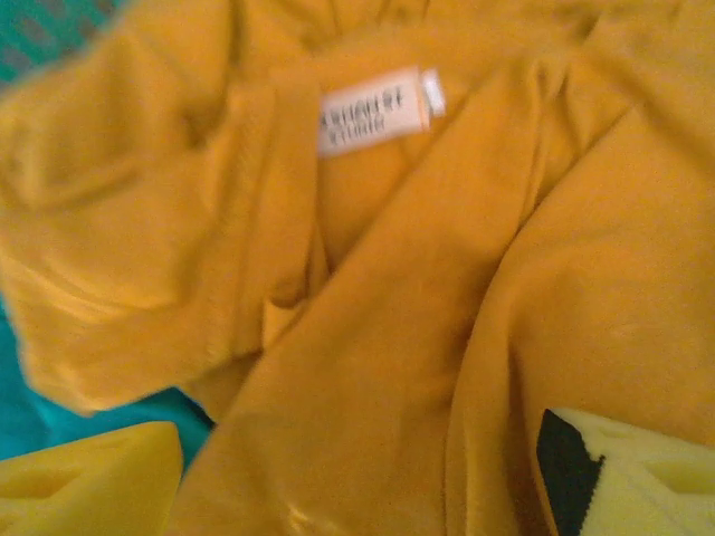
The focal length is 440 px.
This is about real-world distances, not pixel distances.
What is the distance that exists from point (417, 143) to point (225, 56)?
0.200 ft

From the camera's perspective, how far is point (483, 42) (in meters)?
0.134

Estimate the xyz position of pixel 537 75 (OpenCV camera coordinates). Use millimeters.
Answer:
(52, -54, 122)

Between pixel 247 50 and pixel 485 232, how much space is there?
90 mm

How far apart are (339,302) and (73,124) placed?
88 mm

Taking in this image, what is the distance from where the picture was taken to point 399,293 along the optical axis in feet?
0.387

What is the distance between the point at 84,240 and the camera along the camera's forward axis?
10.5 cm

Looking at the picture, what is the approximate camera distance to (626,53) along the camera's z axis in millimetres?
125

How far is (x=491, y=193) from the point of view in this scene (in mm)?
121

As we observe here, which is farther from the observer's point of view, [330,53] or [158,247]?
[330,53]

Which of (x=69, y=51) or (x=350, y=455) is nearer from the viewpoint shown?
(x=350, y=455)

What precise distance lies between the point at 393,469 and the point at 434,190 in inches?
2.96

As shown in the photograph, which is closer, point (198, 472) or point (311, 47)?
point (198, 472)

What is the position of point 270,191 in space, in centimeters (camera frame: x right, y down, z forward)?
(-2.0, -1.9, 10.7)

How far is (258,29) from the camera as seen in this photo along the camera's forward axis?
0.135 meters

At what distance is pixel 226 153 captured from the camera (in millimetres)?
102

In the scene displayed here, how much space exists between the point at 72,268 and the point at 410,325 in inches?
3.38

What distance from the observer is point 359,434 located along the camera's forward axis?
0.380ft

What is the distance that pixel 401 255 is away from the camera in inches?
4.58

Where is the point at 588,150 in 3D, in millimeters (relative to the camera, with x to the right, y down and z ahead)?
(66, -33, 122)

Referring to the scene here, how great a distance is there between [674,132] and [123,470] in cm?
15.4
